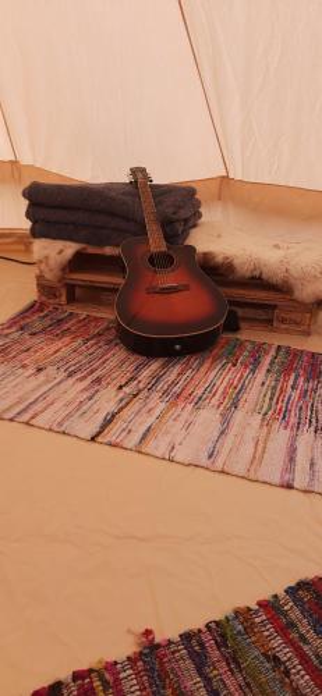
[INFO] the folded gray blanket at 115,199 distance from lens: 3.33 meters.
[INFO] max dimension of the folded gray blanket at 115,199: 0.79 meters.
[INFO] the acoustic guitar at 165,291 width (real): 0.41 meters.
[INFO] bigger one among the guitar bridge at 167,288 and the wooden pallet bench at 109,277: The wooden pallet bench.
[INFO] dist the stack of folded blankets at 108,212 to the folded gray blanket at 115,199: 0.07 meters.
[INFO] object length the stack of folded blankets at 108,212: 0.78 meters.
